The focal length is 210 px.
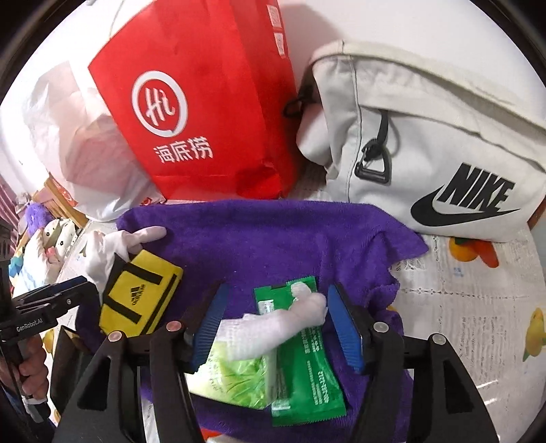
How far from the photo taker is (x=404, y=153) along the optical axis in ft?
0.465

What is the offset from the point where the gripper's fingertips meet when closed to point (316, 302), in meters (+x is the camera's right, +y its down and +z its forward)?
(0.026, 0.013, 0.012)

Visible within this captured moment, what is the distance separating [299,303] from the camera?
14.2 centimetres

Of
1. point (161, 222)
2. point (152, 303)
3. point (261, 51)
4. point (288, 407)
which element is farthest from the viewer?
point (161, 222)

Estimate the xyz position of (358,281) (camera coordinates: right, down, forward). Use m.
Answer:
(0.067, 0.041, 0.160)

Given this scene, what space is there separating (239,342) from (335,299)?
0.248ft

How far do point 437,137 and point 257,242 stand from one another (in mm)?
202

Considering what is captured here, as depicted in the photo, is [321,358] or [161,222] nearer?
[321,358]

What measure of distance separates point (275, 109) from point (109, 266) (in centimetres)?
26.1

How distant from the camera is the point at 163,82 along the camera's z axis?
0.145 metres

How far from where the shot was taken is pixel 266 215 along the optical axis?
0.217m

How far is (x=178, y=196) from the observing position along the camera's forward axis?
30.2 centimetres

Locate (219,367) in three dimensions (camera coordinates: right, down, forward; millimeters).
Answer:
(-42, 97, 123)

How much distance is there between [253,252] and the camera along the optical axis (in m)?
0.218

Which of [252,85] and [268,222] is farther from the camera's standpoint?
[268,222]

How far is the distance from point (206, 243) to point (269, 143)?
0.132m

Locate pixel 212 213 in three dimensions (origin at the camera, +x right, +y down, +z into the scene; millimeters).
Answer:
(-74, -21, 232)

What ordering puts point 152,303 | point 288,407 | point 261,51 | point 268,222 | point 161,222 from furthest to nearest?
point 161,222 > point 268,222 > point 152,303 > point 261,51 > point 288,407

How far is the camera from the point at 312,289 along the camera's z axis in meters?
0.177

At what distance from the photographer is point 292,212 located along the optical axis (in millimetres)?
208

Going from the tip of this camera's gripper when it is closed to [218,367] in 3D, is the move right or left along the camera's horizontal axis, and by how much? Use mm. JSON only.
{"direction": "left", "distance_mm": 43}

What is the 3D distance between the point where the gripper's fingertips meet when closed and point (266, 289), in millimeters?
61

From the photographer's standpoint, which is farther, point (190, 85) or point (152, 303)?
point (152, 303)

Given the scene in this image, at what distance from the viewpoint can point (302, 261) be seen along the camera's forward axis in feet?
0.653

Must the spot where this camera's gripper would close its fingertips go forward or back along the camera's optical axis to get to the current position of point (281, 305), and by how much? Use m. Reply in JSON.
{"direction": "forward", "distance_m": 0.044}

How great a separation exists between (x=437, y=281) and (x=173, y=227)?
315mm

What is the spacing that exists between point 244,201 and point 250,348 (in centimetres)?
14.7
